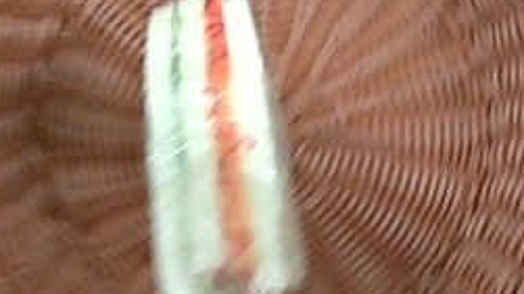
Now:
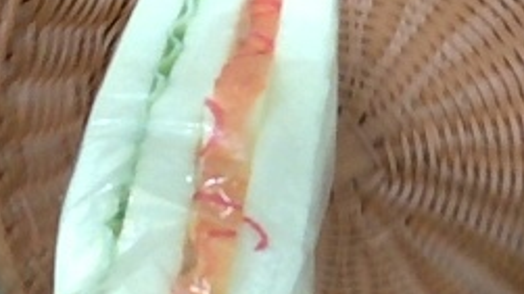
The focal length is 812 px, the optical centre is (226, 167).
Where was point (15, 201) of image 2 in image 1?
out of view
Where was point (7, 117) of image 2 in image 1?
out of view
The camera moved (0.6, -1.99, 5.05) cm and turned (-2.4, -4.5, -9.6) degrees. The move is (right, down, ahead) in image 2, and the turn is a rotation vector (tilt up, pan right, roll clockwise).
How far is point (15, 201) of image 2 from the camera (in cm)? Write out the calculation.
Same point in image 1: out of view, so can't triangulate
Depth by eye: about 34.2 cm
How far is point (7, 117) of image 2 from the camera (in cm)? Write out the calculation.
Same point in image 1: out of view, so can't triangulate
Depth by eye: about 33.3 cm
